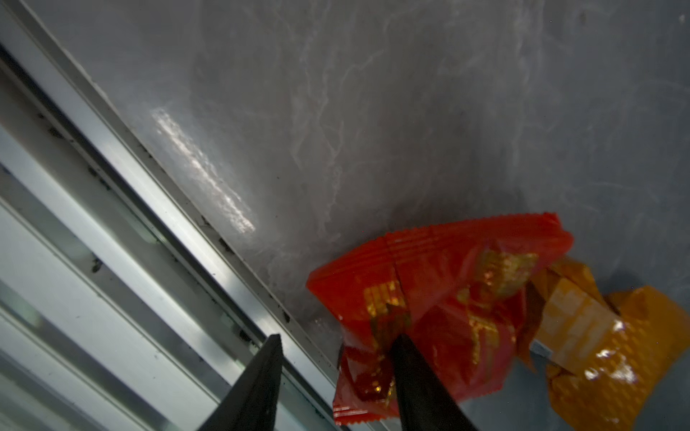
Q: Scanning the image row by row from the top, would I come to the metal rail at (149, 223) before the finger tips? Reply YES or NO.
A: YES
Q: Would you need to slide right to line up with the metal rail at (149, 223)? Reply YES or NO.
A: NO
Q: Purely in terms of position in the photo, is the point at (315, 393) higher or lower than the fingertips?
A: lower
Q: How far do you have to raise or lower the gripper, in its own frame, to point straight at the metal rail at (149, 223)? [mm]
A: up 35
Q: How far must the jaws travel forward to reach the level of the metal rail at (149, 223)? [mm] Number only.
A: 30
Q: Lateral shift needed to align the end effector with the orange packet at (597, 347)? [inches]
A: right 4.6
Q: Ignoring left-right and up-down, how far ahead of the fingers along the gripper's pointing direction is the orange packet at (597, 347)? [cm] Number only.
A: 0.7
